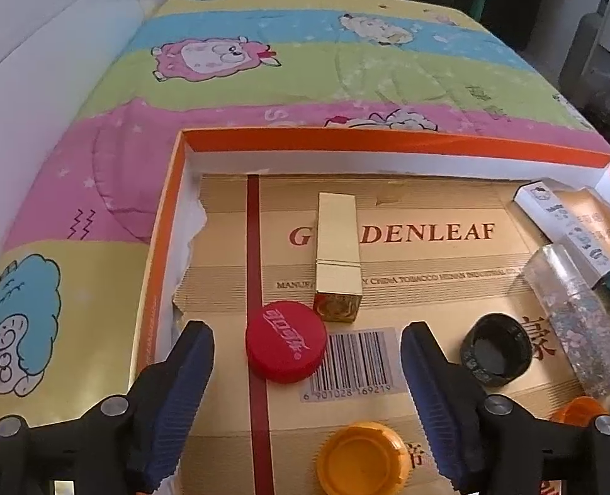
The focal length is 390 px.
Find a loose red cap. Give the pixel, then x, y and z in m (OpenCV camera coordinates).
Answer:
(284, 350), at (-0.007, 0.036, 0.133)

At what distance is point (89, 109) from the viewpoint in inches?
10.25

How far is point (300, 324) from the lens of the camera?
0.454 ft

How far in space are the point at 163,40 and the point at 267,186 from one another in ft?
0.88

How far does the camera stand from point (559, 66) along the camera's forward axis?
1706 millimetres

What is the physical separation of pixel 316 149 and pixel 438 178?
0.253 ft

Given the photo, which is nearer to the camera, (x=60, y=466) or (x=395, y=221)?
(x=60, y=466)

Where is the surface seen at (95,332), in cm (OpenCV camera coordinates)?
(-8.9, 3.7, 14.6)

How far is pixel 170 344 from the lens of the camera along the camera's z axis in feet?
0.46

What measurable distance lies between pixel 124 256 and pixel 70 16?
22.6 cm

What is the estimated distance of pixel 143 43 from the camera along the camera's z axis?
0.35 m

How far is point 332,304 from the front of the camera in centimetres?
14.5

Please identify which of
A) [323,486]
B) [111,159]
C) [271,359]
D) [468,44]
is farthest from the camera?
[468,44]

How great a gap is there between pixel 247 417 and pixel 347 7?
0.52 metres

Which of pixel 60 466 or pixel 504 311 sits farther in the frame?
pixel 504 311

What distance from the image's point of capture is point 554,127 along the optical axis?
29.7 centimetres

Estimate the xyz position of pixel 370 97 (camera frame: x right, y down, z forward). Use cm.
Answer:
(5.1, -11.7, 28.5)

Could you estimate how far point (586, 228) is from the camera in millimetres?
209
